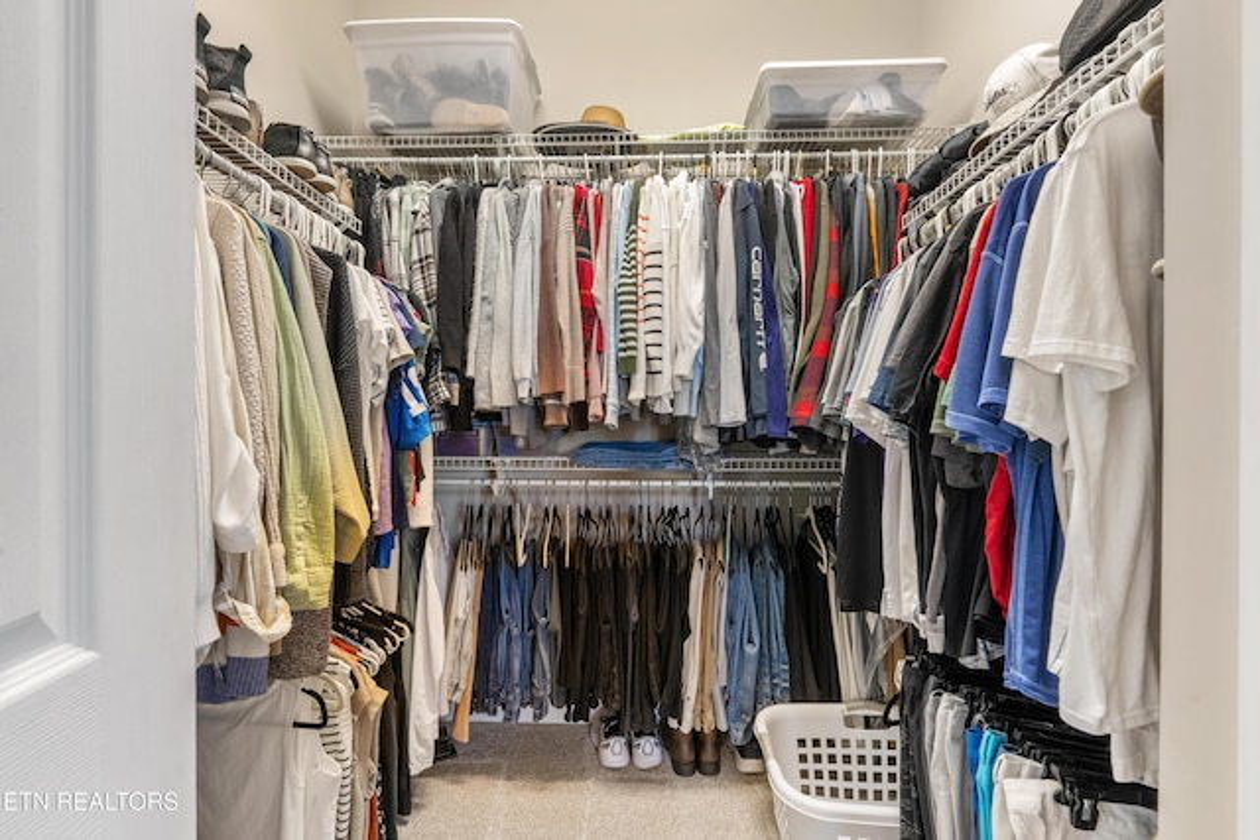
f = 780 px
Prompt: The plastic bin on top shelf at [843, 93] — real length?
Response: Approx. 0.55 m

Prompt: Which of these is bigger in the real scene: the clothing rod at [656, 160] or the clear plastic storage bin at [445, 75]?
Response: The clothing rod

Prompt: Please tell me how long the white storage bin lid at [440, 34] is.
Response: Approx. 0.53 m

